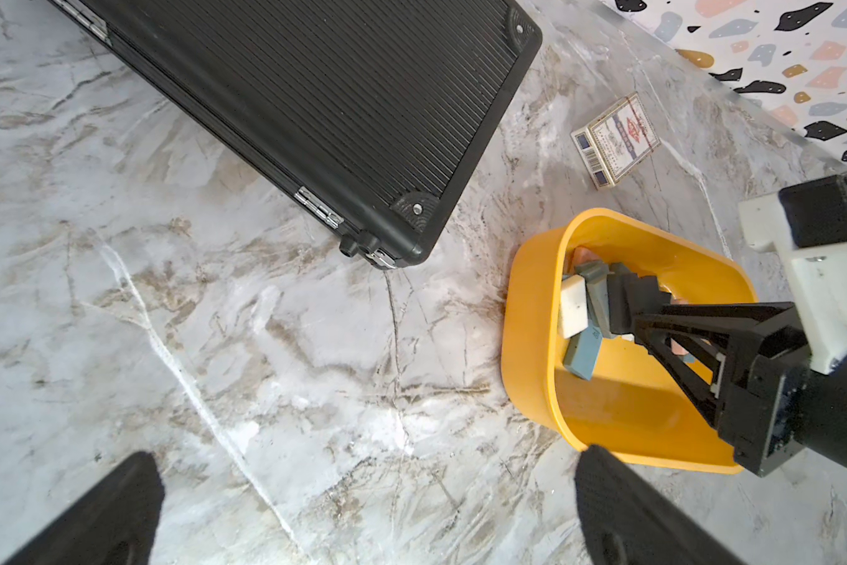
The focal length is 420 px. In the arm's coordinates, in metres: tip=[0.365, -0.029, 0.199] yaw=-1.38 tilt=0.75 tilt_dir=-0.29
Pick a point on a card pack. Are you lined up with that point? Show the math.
Card pack: at (614, 139)
Spot straight below the gripper: (250, 371)
Error right in the picture ≈ 0.322 m
Error up in the picture ≈ 0.183 m
Picture right, in the arm's axes = (cos(yaw), sin(yaw)) = (cos(-1.38), sin(-1.38)) = (0.190, -0.982)
Picture up, in the arm's axes = (-sin(yaw), cos(yaw)) = (0.982, 0.190)
Move = error right × picture right + error up × picture up = 0.322 × (0.190, -0.982) + 0.183 × (0.982, 0.190) = (0.241, -0.281) m
New position = tip + move = (0.365, -0.029) + (0.241, -0.281) = (0.606, -0.310) m
Distance to move = √(0.241² + (-0.281)²) = 0.370 m
Lined up (within 0.02 m)? 0.370 ≥ 0.02, so no
